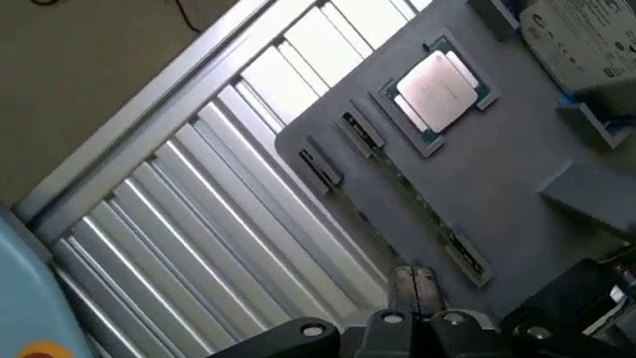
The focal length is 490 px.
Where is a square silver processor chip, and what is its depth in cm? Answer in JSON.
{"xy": [437, 92], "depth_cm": 31.2}
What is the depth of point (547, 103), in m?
0.326
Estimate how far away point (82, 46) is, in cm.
118.5
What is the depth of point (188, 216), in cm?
34.0
